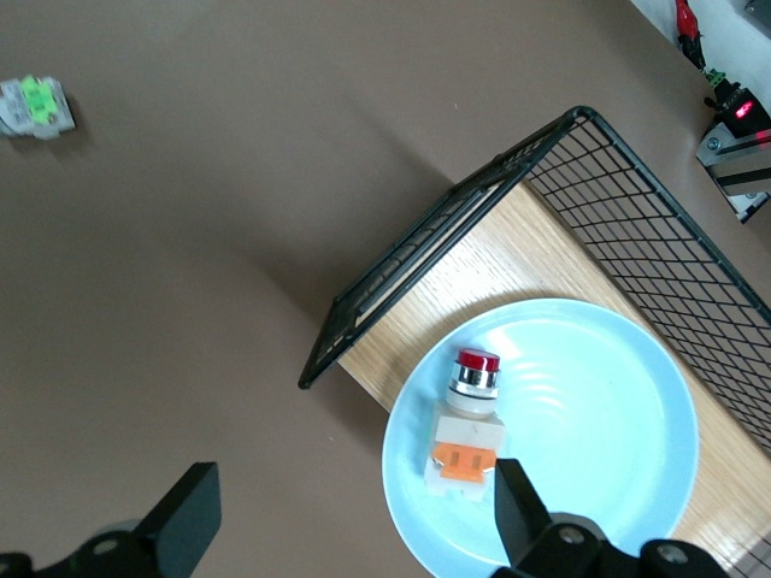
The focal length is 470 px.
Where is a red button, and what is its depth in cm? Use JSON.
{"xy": [477, 360], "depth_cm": 25.0}
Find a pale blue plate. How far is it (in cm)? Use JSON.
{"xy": [595, 406], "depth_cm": 28.0}
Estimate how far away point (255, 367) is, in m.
0.430
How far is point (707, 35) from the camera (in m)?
0.420
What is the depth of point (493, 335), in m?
0.265
